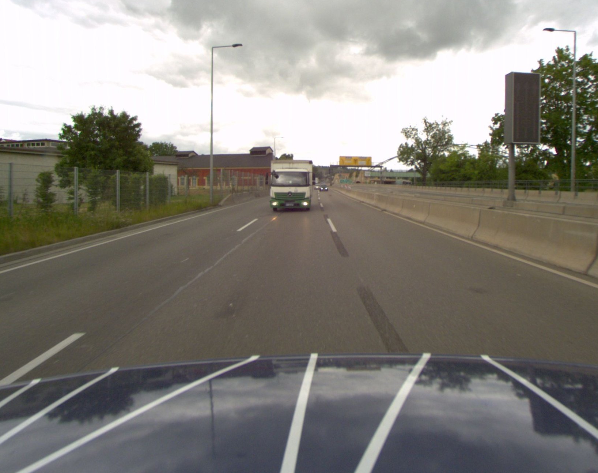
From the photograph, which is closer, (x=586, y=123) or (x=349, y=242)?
(x=349, y=242)

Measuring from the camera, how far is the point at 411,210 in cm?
1395

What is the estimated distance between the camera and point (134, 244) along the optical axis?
10170 mm

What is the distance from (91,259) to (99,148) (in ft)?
67.6

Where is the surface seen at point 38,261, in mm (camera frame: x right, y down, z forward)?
(-5985, 512, 8149)

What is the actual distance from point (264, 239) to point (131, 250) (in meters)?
3.62

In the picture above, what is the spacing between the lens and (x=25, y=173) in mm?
29818

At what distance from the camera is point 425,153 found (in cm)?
6978

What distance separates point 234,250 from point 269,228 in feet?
13.3

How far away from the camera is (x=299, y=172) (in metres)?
18.7

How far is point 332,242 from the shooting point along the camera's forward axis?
920cm

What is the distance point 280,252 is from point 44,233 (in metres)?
6.74

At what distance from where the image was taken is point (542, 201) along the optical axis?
2248 cm

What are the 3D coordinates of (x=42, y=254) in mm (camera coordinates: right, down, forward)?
(-6109, 355, 8435)

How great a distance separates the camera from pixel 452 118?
65.4 meters

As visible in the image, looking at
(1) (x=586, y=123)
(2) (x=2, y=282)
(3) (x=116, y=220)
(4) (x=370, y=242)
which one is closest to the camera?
(2) (x=2, y=282)

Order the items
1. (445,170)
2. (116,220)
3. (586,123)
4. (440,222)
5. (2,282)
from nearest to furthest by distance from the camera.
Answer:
(2,282), (440,222), (116,220), (586,123), (445,170)

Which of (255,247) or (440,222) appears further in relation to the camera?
(440,222)

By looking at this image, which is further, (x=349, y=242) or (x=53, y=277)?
(x=349, y=242)

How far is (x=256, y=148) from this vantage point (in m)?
75.5

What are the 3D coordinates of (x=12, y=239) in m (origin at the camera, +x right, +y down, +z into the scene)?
(-6.99, 0.00, 8.60)

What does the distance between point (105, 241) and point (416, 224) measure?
10544 mm

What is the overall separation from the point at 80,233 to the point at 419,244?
9823 mm
